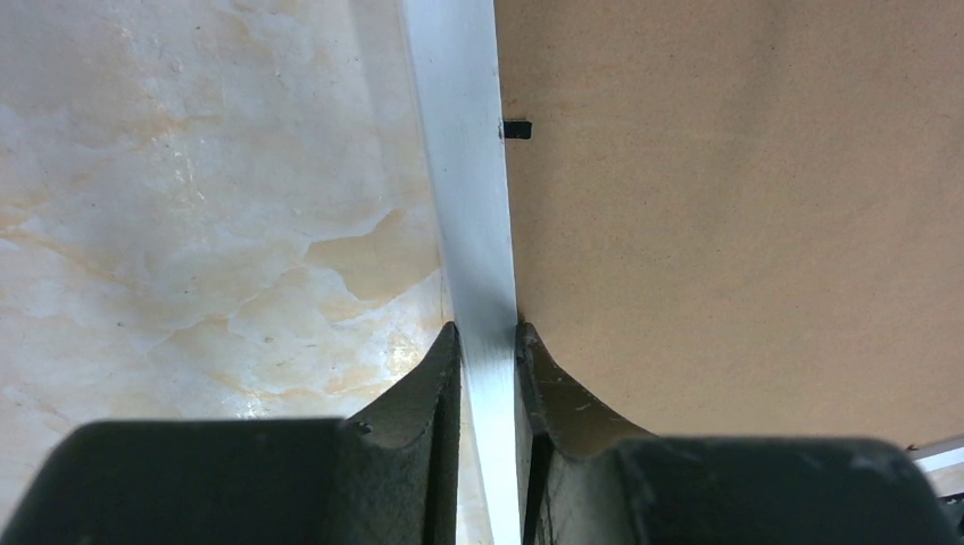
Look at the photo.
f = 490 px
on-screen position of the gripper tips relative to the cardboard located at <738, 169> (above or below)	below
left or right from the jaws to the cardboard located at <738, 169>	right
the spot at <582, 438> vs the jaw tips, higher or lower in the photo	lower
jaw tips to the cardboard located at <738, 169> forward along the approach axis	3.4 cm
